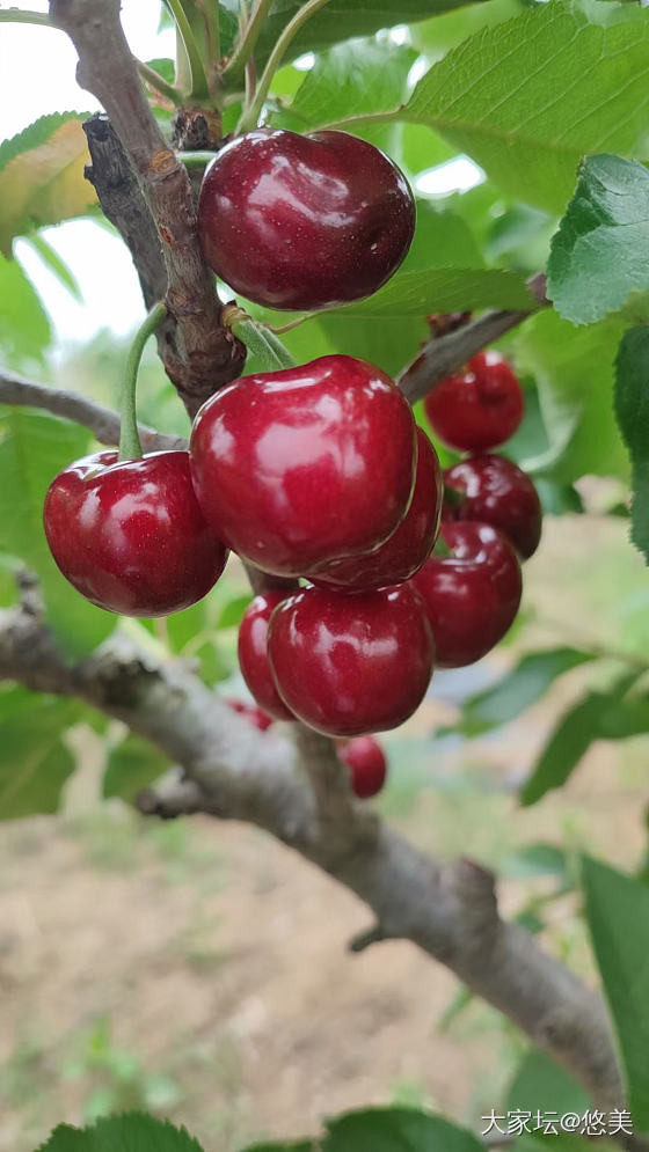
> Give the true size of the cluster of cherries @ column 318, row 472 along its longest axis. Answer in a sentence.
The longest measurement of the cluster of cherries @ column 318, row 472 is around 3.2 inches.
> is the cherry @ column 304, row 462 thinner than 2 inches across
yes
> What's the grasp width for the cluster of cherries @ column 318, row 472? Answer in a sentence.
The cluster of cherries @ column 318, row 472 has a width of 2.2 inches.
> Report the depth value at the cherry stem @ column 131, row 382. Answer in a sentence.
Relative to the camera, the cherry stem @ column 131, row 382 sits at a depth of 7.1 inches.
> How far is the cherry @ column 304, row 462 from me, looking through this camera? Answer in a sentence.
The estimated depth of the cherry @ column 304, row 462 from the camera is 6.4 inches.
